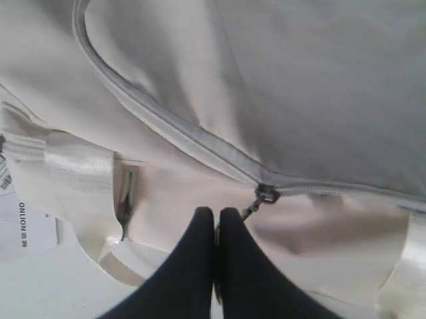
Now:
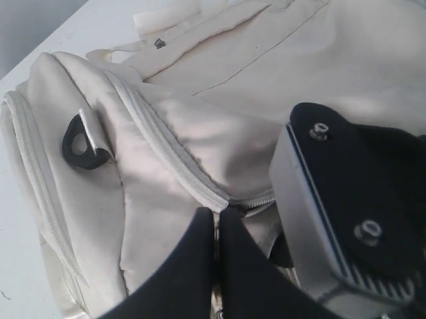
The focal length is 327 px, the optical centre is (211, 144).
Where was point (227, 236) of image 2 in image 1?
on the gripper
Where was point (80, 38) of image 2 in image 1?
out of view
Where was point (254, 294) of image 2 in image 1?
on the gripper
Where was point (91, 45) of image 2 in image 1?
out of view
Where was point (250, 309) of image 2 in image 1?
on the gripper
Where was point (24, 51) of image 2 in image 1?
out of view
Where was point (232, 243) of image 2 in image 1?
on the gripper
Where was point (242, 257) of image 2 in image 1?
on the gripper
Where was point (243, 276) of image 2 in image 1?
on the gripper
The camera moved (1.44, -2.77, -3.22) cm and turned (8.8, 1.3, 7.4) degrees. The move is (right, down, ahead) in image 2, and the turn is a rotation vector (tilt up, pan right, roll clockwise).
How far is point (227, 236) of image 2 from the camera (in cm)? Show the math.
In image 1: it moves with the camera, so can't triangulate
Depth ≈ 9.4 cm
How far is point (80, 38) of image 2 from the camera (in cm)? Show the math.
In image 1: out of view, so can't triangulate
Depth ≈ 58.5 cm
